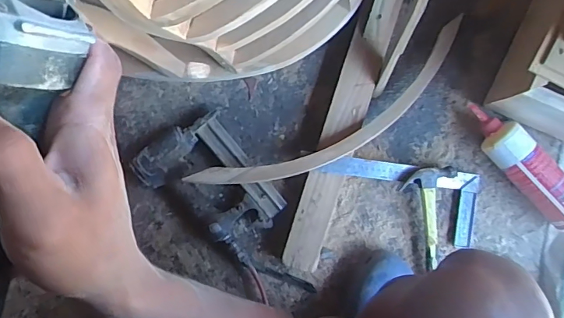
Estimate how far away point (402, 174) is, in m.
0.73
